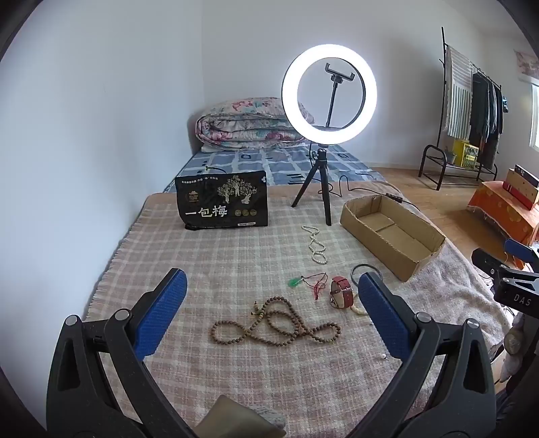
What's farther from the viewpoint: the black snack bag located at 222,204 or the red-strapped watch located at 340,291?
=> the black snack bag
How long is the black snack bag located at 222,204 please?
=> about 23.6 centimeters
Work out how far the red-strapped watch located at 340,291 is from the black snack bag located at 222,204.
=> about 35.2 centimeters
